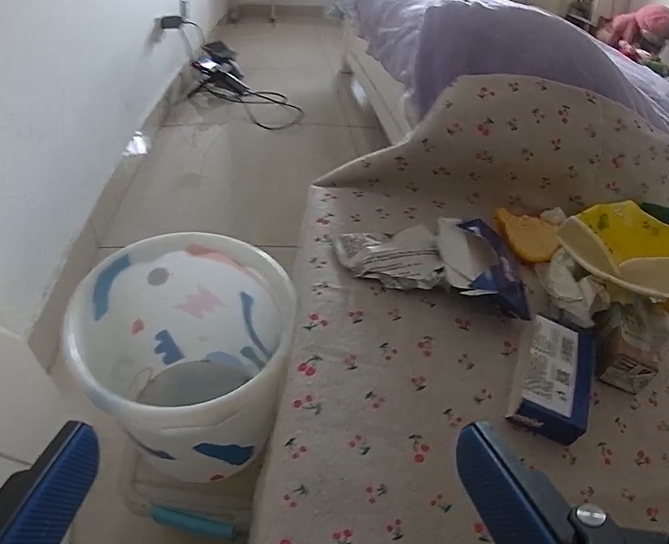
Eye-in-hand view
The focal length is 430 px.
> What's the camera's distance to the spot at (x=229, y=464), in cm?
~36.0 cm
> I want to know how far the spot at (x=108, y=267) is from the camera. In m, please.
~0.332 m
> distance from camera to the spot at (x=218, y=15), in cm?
~213.3 cm
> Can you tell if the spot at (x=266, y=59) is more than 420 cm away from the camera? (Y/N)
N
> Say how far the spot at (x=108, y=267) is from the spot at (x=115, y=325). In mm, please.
~64 mm
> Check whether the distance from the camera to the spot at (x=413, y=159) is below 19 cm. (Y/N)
N
